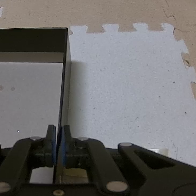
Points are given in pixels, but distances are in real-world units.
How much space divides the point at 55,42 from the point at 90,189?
0.592 ft

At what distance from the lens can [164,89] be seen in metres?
0.251

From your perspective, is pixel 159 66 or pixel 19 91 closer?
pixel 19 91

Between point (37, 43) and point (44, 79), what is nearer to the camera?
point (37, 43)

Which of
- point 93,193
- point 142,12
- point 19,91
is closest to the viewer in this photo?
point 93,193

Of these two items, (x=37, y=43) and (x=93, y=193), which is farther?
(x=37, y=43)

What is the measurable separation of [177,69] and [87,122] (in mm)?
146

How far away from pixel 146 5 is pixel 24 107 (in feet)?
0.826

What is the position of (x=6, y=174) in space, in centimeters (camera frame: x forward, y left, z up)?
(5.8, 2.9, -2.6)

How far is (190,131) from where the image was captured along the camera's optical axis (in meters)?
0.234

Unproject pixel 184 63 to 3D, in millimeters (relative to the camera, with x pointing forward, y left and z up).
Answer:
(268, -128, 46)

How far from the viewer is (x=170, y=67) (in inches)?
10.38

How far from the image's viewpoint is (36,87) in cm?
23.6

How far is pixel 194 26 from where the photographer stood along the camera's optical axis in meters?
0.298

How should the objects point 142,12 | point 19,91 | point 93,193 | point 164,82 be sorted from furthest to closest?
point 142,12 > point 164,82 > point 19,91 > point 93,193

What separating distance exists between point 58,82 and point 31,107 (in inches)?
1.77

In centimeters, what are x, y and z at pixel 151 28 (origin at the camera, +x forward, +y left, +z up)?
(28.7, -8.6, 10.4)

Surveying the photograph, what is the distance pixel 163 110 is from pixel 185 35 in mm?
136

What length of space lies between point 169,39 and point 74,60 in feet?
0.489

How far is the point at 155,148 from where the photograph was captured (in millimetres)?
224

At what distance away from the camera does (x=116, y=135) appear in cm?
22.6

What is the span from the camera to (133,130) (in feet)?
0.753

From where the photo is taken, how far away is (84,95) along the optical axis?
0.789 feet
